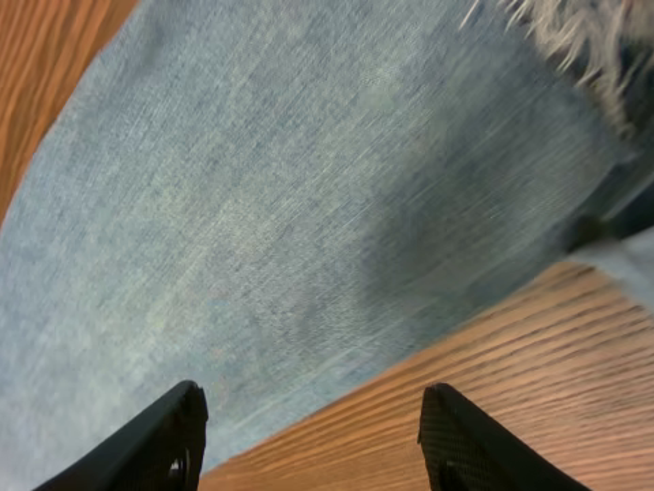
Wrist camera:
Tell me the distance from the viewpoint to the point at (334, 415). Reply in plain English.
The range from the camera to the point at (334, 415) is 21.0 centimeters.

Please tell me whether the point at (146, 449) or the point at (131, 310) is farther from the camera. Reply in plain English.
Of the point at (146, 449) and the point at (131, 310), the one farther from the camera is the point at (131, 310).

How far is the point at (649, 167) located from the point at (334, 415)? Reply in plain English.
The Euclidean distance from the point at (649, 167) to the point at (334, 415) measures 15.9 centimeters.

